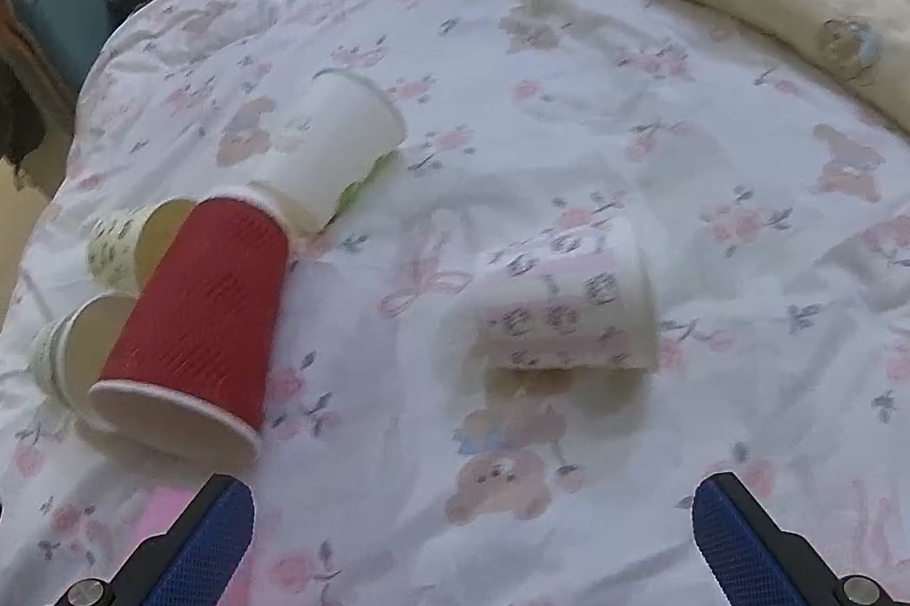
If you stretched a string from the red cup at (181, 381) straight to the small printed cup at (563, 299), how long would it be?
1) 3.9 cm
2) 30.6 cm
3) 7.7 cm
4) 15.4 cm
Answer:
4) 15.4 cm
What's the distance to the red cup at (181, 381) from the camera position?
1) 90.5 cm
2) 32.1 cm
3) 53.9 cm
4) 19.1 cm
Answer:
4) 19.1 cm
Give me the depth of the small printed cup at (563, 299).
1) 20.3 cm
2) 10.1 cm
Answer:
1) 20.3 cm
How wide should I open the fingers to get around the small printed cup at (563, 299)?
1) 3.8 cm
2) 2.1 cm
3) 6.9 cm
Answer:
3) 6.9 cm
